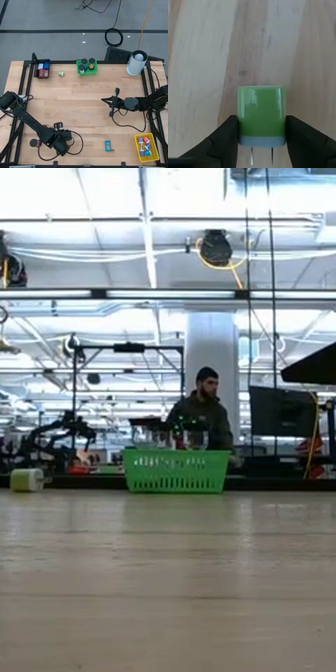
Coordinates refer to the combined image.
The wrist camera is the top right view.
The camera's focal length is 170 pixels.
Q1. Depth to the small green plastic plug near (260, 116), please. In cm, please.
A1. I'd estimate 9.5 centimetres.

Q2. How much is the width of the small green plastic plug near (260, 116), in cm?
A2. Looks like 2.6 centimetres.

